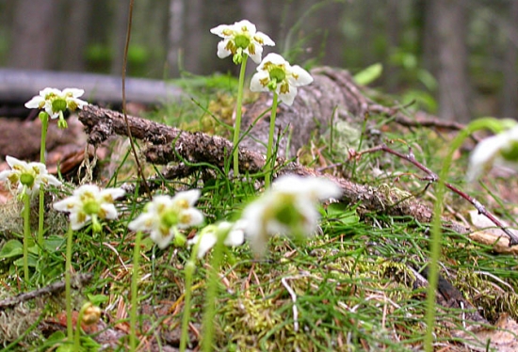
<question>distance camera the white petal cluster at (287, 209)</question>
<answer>approx. 6.2 in</answer>
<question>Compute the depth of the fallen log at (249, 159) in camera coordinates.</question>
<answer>approx. 9.7 in</answer>
